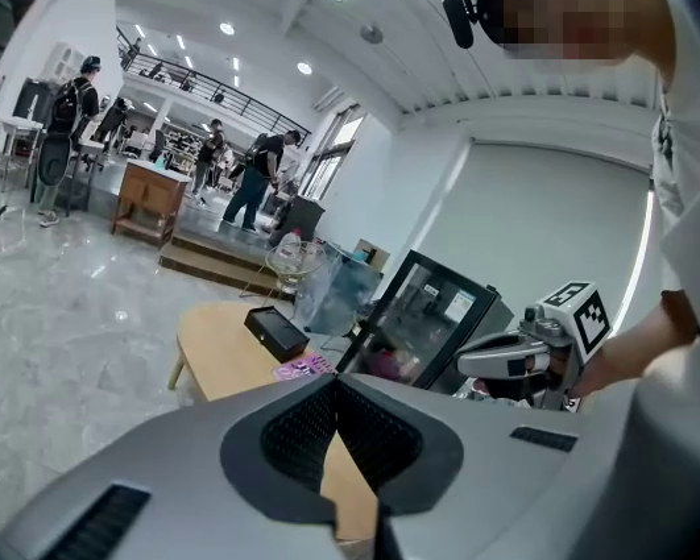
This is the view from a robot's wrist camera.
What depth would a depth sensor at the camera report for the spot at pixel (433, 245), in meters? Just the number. 1.9
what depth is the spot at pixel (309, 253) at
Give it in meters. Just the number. 2.2
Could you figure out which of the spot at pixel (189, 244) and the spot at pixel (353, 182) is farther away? spot at pixel (353, 182)
